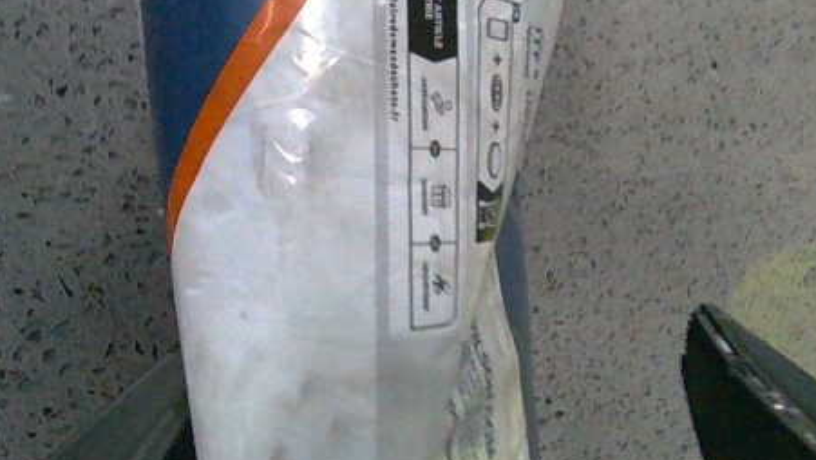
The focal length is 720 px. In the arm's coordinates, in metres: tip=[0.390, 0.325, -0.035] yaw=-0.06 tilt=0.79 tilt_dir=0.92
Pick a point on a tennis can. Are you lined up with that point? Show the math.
Tennis can: pixel (344, 171)
Going straight down, the gripper lands at: (455, 322)
Error right in the image ≈ -0.029 m
Error up in the image ≈ 0.017 m
Image right, in the arm's axes = (cos(yaw), sin(yaw)) = (cos(-0.06), sin(-0.06)) = (0.998, -0.060)
Image up, in the arm's axes = (-sin(yaw), cos(yaw)) = (0.060, 0.998)
Move = error right · image right + error up · image up = -0.029 · (0.998, -0.060) + 0.017 · (0.060, 0.998) = (-0.028, 0.019) m
Target = tip + move = (0.390, 0.325) + (-0.028, 0.019) = (0.362, 0.344) m
Distance to move = √((-0.028)² + 0.019²) = 0.034 m
Lined up (within 0.02 m)? 0.034 ≥ 0.02, so no
